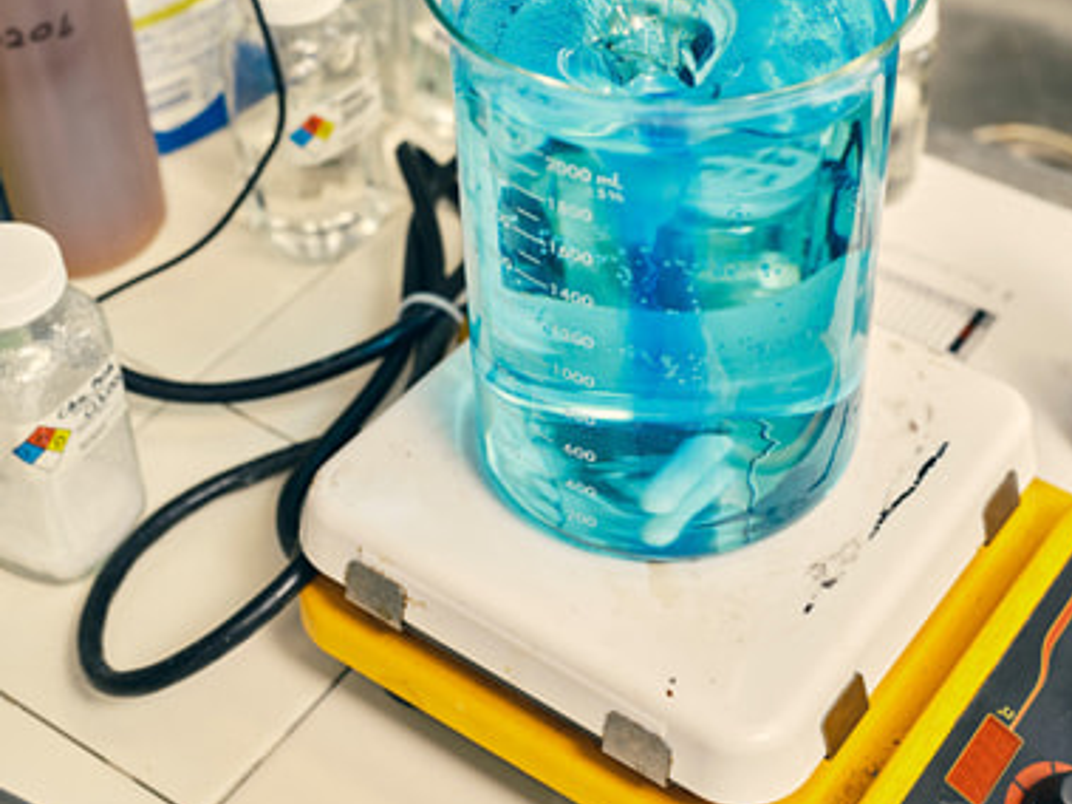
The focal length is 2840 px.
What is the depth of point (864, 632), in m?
0.89
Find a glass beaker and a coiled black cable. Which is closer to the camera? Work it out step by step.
Glass beaker: pixel (668, 174), depth: about 83.5 cm
Coiled black cable: pixel (287, 462), depth: about 100.7 cm
Depths: 83.5 < 100.7
Answer: glass beaker
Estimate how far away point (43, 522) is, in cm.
95.6
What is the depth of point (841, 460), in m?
0.93
